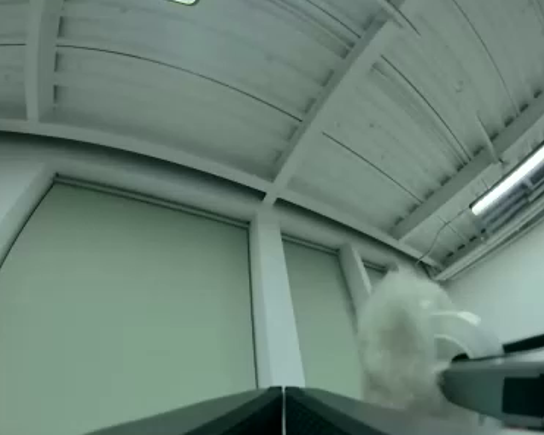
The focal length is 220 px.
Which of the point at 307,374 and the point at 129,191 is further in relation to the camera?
the point at 129,191

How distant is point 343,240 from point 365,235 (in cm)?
41.1

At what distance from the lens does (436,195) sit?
205.6 cm

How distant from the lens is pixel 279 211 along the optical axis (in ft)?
6.136

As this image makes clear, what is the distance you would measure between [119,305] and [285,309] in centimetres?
94.0

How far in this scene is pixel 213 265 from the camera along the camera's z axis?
4.677 feet

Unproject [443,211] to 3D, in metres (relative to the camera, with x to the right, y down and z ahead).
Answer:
(1.796, -0.156, 2.014)

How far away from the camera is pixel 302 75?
4.659 ft

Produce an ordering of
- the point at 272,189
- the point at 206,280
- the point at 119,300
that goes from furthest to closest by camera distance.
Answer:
1. the point at 272,189
2. the point at 206,280
3. the point at 119,300

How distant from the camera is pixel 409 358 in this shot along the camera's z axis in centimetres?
11.4

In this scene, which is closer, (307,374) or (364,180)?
(307,374)

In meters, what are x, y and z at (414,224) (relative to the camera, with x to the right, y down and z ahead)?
(1.536, 0.013, 2.170)

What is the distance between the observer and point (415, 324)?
0.125 meters

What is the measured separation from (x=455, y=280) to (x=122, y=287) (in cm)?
384.9

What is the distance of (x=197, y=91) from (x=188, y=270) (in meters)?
1.158

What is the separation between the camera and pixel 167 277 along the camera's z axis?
1.218m

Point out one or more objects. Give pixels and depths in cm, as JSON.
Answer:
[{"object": "duster", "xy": [405, 337], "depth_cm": 12.3}]

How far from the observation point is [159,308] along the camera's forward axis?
106.0cm
